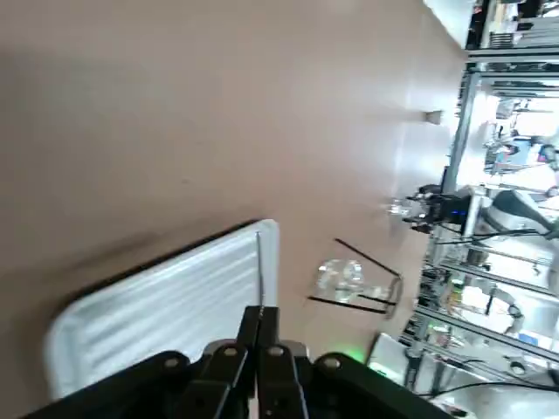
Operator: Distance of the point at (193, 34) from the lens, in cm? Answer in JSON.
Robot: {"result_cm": 26.7}
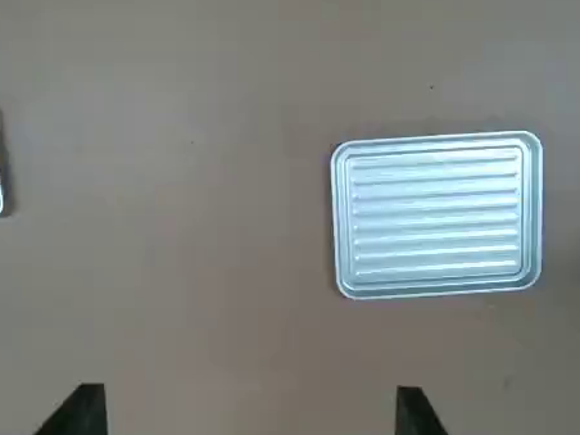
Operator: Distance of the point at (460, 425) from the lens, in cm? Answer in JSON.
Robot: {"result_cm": 66.2}
